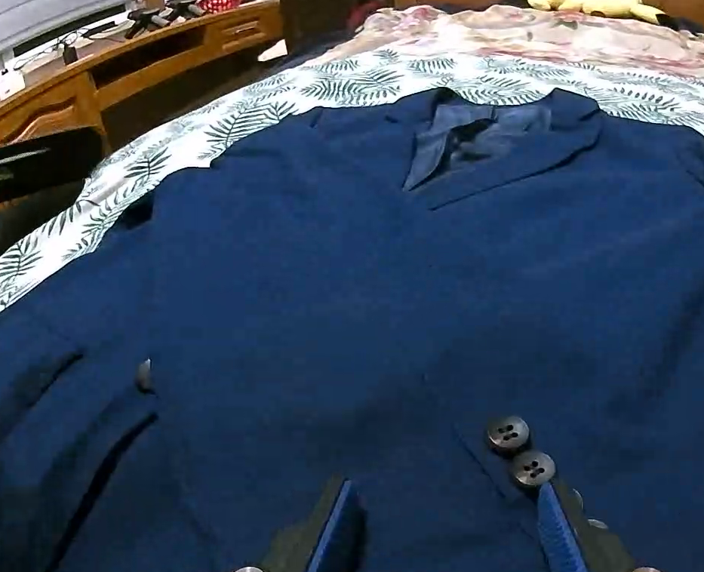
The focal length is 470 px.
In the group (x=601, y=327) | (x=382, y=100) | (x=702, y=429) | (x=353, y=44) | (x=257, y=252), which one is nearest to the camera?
(x=702, y=429)

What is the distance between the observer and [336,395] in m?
0.139

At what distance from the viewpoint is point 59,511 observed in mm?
126

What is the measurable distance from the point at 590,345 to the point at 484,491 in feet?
0.218

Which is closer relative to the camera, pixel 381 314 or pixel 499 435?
pixel 499 435

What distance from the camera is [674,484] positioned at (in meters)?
0.094

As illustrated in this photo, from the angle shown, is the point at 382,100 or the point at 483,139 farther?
the point at 382,100

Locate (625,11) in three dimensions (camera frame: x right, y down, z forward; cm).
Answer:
(77.4, -92.3, 110.4)

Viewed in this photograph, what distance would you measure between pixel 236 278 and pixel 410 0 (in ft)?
5.884

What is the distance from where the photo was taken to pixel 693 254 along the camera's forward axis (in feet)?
0.555

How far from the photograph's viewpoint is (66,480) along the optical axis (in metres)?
0.136

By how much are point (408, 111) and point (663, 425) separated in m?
0.384

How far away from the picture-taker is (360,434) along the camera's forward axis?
5.02 inches

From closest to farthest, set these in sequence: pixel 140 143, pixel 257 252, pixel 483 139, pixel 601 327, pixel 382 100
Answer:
pixel 601 327 → pixel 257 252 → pixel 483 139 → pixel 382 100 → pixel 140 143

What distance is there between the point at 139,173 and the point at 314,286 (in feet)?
1.323

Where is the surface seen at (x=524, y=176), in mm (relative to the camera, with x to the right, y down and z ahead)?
(102, -70, 268)

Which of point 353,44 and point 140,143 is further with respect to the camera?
point 353,44

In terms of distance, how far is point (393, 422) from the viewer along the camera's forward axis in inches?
5.07

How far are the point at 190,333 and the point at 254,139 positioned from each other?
0.275 meters

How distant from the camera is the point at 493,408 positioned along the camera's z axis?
0.128 m

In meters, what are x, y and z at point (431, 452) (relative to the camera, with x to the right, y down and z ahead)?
(0.021, 0.045, 0.119)

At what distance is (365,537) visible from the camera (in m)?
0.101
